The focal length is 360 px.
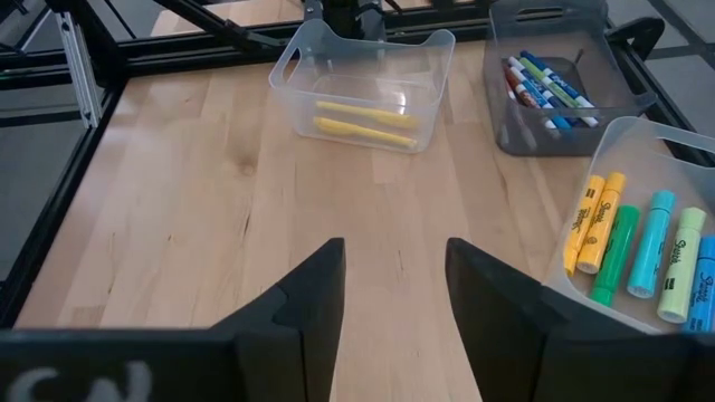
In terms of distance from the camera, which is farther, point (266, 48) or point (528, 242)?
point (266, 48)

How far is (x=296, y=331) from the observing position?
0.059 metres

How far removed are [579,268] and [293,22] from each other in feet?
1.707

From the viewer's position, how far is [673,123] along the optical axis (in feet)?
1.322

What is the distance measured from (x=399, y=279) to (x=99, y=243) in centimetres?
33.5

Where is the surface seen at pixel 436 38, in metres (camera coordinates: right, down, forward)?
(0.096, -0.196, 0.443)

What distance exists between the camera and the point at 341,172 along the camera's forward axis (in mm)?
431

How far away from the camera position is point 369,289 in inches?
13.79

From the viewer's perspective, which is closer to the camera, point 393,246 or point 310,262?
point 310,262

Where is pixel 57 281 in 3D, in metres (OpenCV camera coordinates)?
(-0.320, 0.088, 0.384)

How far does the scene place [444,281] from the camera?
0.348 meters

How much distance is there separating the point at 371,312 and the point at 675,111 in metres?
0.411

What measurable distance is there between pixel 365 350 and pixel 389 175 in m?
0.192

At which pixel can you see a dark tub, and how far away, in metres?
[554, 83], 0.463 metres

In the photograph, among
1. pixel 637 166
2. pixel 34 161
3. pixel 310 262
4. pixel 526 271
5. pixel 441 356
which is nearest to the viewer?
pixel 310 262

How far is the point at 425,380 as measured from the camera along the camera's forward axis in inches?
11.94

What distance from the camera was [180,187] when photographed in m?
0.441

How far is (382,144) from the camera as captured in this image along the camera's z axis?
17.41 inches
